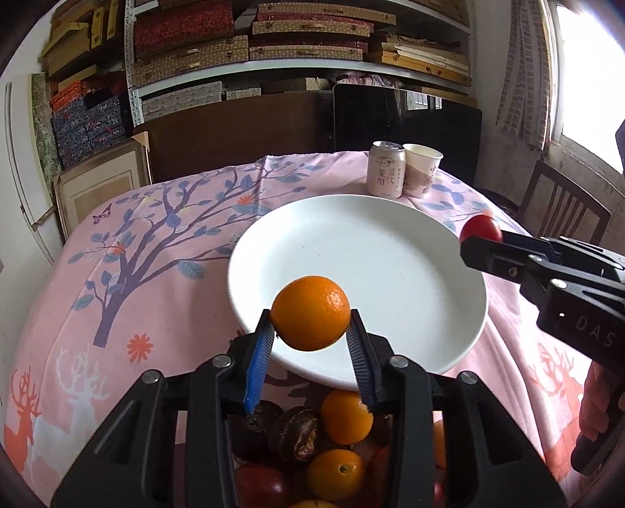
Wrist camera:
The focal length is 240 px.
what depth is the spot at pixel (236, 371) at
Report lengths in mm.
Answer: Approx. 74 mm.
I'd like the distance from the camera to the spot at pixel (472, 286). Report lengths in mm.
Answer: Approx. 201 mm.
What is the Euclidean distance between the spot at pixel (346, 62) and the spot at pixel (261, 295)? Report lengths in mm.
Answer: Approx. 1176 mm.
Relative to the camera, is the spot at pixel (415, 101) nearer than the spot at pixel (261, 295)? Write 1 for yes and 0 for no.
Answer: 0
